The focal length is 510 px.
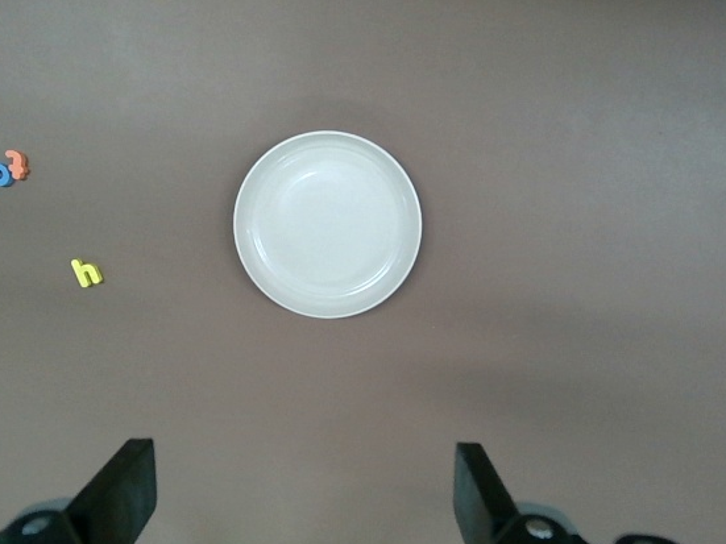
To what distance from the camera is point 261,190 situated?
0.54 metres

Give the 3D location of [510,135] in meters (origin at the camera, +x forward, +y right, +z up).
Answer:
(0.544, 0.156, 0.145)

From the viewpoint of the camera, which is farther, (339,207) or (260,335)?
(260,335)

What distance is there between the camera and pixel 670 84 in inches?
21.05

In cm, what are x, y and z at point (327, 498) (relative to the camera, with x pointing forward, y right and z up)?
(63.1, -4.4, -28.1)

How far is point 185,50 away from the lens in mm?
522

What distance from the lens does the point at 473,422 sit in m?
0.61

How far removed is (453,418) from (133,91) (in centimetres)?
51.3

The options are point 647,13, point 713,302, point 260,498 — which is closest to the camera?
point 647,13

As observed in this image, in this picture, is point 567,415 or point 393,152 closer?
point 393,152

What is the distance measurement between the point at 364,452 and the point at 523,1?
1.730 ft

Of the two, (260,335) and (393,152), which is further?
(260,335)

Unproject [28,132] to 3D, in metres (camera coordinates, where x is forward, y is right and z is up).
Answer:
(0.537, -0.366, 0.153)

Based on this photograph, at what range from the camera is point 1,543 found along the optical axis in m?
0.10

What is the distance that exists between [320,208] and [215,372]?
0.23m

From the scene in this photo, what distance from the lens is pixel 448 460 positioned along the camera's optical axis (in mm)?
619

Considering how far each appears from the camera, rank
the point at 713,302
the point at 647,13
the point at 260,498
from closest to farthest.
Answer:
the point at 647,13
the point at 713,302
the point at 260,498

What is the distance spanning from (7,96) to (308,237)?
359 mm

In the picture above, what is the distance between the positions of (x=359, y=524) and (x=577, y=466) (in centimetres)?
27.6

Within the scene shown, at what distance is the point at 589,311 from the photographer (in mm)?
583

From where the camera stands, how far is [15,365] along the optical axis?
594 millimetres

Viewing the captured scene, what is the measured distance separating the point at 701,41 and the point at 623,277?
0.25 m

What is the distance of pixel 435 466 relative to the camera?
2.037ft
